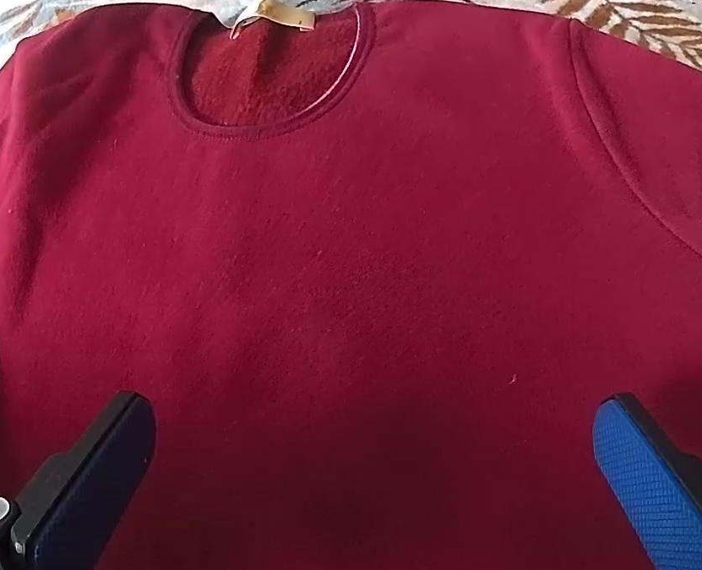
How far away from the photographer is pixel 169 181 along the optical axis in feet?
0.657

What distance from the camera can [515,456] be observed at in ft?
0.424

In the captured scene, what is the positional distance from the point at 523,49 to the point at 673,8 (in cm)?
15.2

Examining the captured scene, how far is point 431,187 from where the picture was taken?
184mm

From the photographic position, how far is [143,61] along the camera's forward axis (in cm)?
23.9

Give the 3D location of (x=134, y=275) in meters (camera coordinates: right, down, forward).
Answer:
(-0.077, -0.002, 0.175)

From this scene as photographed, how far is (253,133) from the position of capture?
210 millimetres

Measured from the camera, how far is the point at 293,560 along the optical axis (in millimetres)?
119

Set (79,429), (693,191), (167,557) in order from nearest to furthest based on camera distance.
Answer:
(167,557) < (79,429) < (693,191)

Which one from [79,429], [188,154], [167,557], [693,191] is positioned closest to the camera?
[167,557]

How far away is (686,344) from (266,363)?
128 millimetres

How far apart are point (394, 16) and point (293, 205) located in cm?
12.8

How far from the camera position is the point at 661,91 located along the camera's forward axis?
19.5cm

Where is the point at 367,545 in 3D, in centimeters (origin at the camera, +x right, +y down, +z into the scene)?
(0.4, 6.6, 12.1)

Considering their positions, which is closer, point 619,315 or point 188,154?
point 619,315

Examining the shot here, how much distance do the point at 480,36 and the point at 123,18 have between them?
0.623 feet

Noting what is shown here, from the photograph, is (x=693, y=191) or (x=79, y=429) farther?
(x=693, y=191)

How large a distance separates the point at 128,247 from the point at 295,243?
64 mm

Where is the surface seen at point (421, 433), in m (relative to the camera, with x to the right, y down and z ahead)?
(0.019, 0.040, 0.136)

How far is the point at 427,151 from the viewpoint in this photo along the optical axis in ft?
0.639

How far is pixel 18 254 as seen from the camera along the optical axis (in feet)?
0.596

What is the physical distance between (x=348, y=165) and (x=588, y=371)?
0.114m

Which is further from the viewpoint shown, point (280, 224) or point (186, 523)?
point (280, 224)
